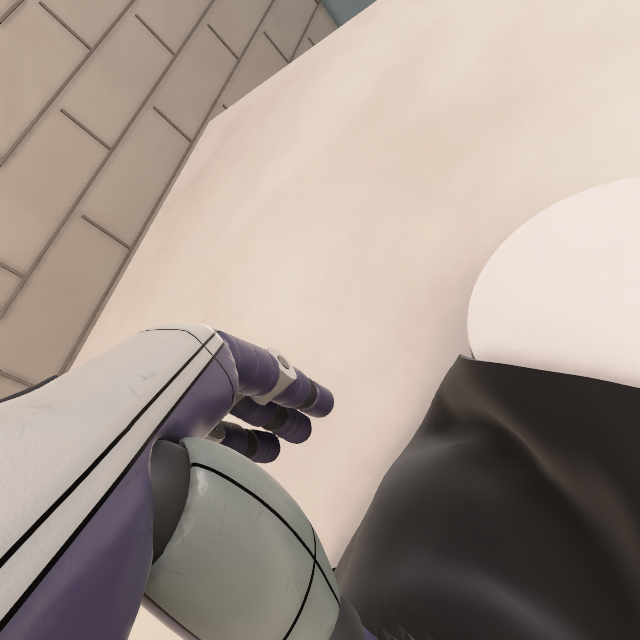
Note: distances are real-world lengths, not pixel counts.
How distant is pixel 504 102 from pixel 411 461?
352 millimetres

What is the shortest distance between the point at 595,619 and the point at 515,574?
0.025 m

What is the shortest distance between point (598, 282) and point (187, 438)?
0.164m

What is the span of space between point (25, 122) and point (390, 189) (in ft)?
3.237

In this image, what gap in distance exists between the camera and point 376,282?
1.310 ft

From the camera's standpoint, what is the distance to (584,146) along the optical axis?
0.328m

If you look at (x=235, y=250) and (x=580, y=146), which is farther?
(x=235, y=250)

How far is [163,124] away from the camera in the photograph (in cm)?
129.5

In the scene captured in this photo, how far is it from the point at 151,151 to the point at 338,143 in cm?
85.8

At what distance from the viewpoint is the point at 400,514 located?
18.7 cm

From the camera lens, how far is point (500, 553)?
0.164 m

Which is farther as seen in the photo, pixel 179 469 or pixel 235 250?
pixel 235 250

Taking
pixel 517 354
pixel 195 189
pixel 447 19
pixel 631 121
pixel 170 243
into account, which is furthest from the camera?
pixel 195 189

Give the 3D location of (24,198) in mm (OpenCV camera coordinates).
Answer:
(-655, -269, 1017)

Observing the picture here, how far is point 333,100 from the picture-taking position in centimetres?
67.7

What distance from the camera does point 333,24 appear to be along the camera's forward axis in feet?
6.418

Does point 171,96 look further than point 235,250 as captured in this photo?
Yes

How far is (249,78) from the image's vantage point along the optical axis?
1.560 metres

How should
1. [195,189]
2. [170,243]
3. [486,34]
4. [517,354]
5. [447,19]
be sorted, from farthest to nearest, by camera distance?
1. [195,189]
2. [170,243]
3. [447,19]
4. [486,34]
5. [517,354]

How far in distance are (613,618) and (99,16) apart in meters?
1.525

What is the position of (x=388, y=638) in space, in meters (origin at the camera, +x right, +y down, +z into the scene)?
(0.023, 0.106, 0.152)

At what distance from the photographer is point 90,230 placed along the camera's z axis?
1.113 meters

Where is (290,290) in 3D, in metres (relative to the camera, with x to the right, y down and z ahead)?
(-0.031, -0.031, 0.483)
